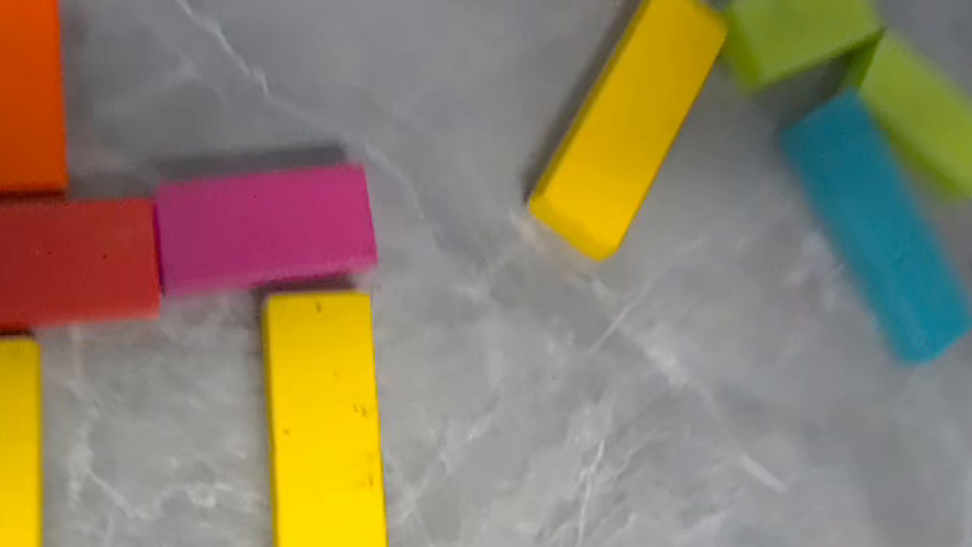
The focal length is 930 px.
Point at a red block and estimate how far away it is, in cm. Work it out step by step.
Position in the image: (15, 267)
Endpoints: (26, 200), (36, 327)
Size in the image = √((36 - 26)² + (327 - 200)²) = 127 px
Real size ≈ 3.1 cm
Distance from the camera = focal length · real size / size in the image = 930 · 3.1 / 127 = 22.7 cm
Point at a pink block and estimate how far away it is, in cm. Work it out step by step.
Position in the image: (256, 227)
Endpoints: (160, 241), (372, 217)
Size in the image = √((372 - 160)² + (241 - 217)²) = 213 px
Real size ≈ 5.8 cm
Distance from the camera = focal length · real size / size in the image = 930 · 5.8 / 213 = 25.3 cm
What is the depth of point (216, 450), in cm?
25.6
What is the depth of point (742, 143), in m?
0.331
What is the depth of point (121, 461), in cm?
24.9
